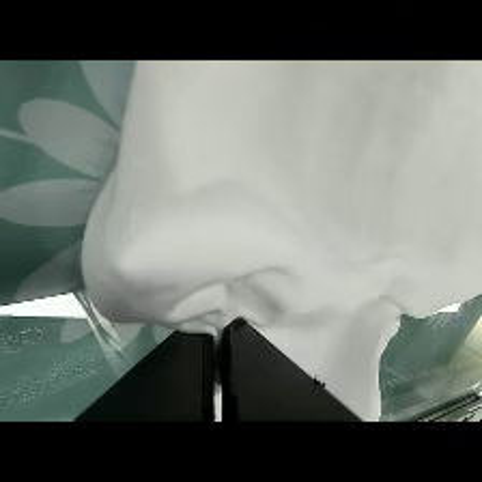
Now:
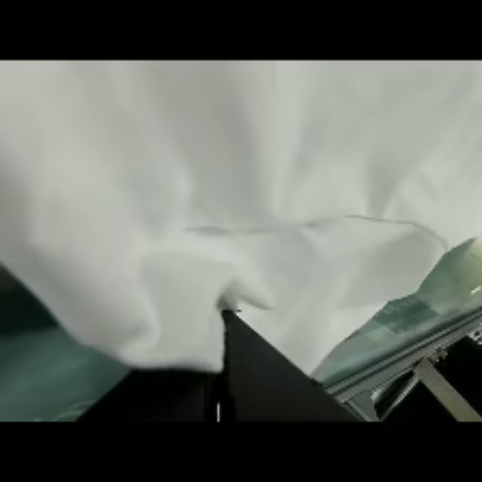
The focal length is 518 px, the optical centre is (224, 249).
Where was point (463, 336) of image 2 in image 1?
[454, 421]
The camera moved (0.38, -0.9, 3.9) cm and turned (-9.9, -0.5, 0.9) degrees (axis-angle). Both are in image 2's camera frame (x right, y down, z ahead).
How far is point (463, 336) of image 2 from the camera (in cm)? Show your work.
Same point in image 1: (454, 421)
Lens distortion: small
Without the rotation = (454, 421) rotated by (9.9, 0.5, -0.9) degrees = (452, 323)
Shift in y = 323 - 336 = -13 px
Pixels from centre = 323 - 249 = 74 px
Depth = (focal length * move down - pixels from centre * move ahead) / shift = (518 * (-0.9) - 74 * 3.9) / (-13) = (-466.2 - 288.6) / (-13) = -754.8 / (-13) = 58.1 cm
